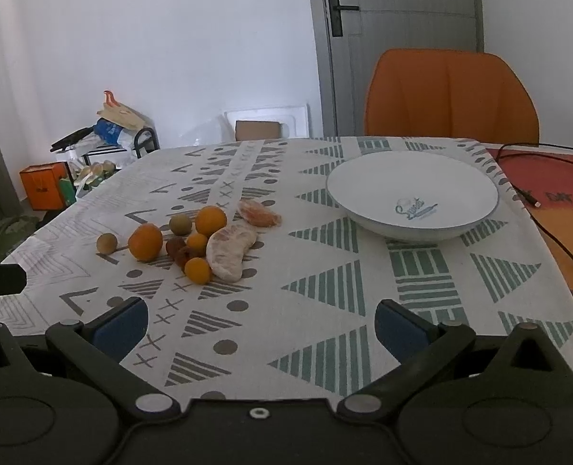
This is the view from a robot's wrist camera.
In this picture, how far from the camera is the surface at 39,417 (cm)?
~4.4 cm

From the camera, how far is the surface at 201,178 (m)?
~0.553 m

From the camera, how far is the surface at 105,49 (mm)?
~1742 mm

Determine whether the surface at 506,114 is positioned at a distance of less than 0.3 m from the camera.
nope

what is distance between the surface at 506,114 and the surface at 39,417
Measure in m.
~0.984 m

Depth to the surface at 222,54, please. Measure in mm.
~1702 mm

